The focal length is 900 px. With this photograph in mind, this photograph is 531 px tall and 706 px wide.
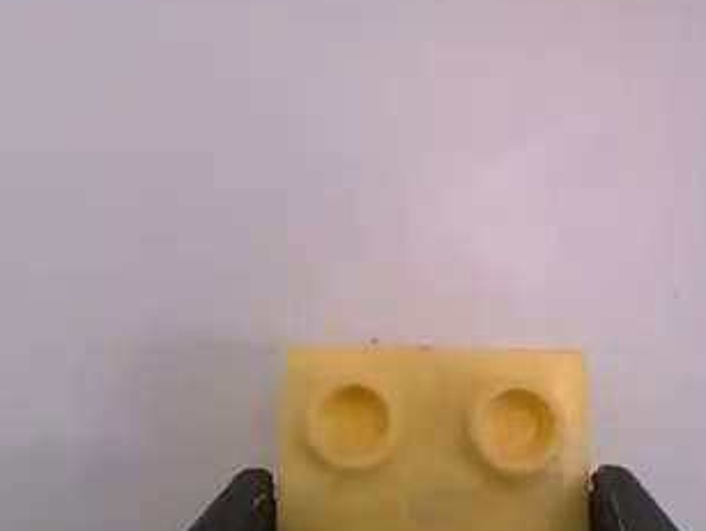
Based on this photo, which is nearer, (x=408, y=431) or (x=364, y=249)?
(x=408, y=431)

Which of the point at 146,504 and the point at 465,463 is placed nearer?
the point at 465,463

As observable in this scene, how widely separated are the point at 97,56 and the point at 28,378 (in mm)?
43

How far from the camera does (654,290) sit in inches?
4.50

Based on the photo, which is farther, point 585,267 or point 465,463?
point 585,267

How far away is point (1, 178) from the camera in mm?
121

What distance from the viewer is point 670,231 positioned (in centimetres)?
11.6

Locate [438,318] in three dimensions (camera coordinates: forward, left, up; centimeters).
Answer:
(11.5, -1.1, -0.7)

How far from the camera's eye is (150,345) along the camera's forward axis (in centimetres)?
11.6

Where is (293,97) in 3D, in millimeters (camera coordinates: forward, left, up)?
(121, 8, 23)

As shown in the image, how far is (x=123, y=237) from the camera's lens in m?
0.119

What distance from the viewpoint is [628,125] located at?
4.65 inches

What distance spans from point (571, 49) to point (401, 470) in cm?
6.3

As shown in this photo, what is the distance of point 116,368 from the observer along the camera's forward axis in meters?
0.116

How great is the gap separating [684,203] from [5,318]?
3.50 inches

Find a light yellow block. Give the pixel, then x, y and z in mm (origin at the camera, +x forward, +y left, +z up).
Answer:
(435, 499), at (89, -8, -23)

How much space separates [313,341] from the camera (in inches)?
4.54

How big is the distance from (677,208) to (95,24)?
0.083 m
